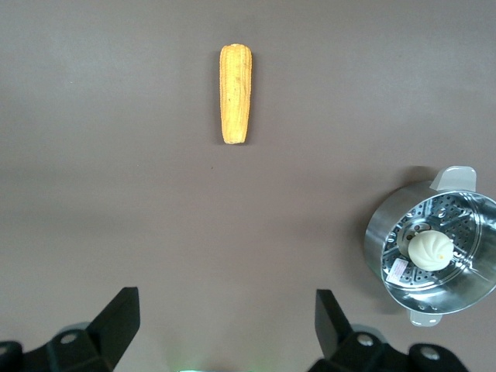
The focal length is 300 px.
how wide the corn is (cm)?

4.7cm

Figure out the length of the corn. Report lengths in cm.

15.3cm

